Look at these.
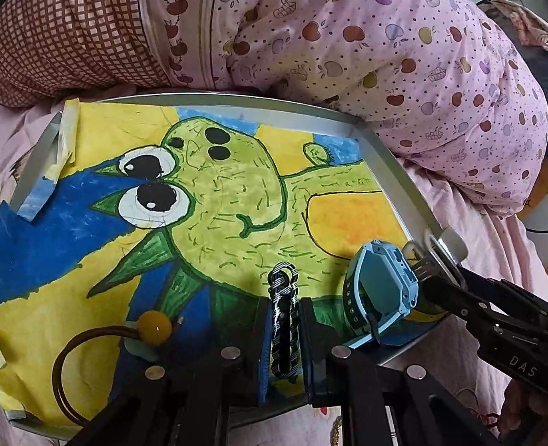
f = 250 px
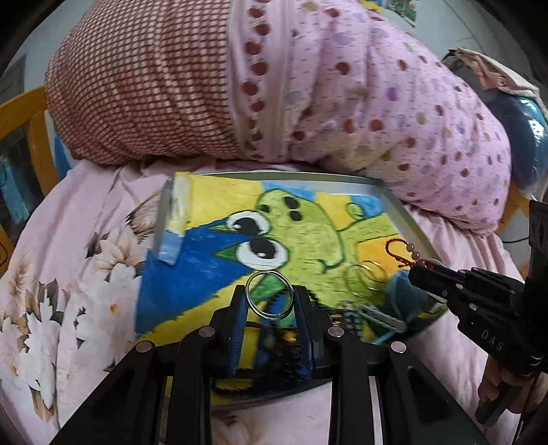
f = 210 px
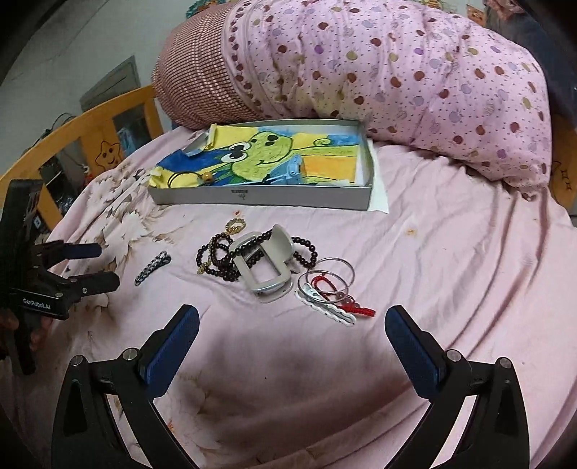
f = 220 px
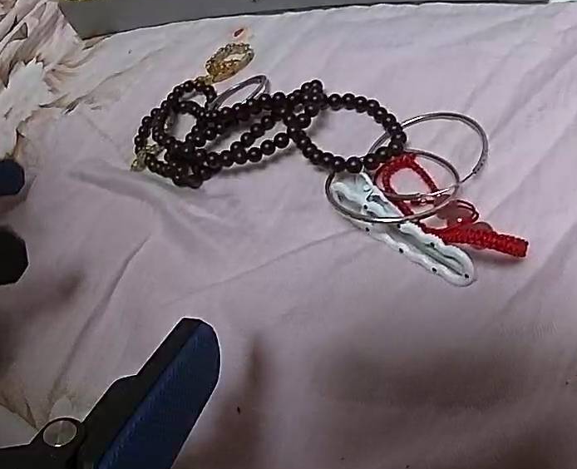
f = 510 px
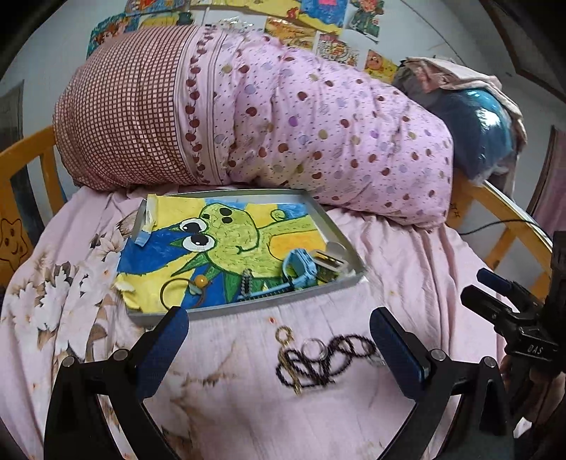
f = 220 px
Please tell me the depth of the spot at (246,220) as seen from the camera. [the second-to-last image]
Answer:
~0.185 m.
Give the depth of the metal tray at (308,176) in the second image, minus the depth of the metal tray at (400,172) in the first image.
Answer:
0.052 m.
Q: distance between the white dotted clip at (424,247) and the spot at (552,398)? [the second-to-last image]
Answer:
~0.060 m.
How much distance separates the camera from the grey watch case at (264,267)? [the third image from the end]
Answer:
~0.213 m.
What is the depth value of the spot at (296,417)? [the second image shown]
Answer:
~0.121 m.
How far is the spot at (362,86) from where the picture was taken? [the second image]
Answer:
~0.195 m.
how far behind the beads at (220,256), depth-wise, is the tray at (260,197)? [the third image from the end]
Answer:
~0.047 m.
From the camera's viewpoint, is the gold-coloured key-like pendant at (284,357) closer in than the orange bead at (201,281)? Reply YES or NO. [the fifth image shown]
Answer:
YES.
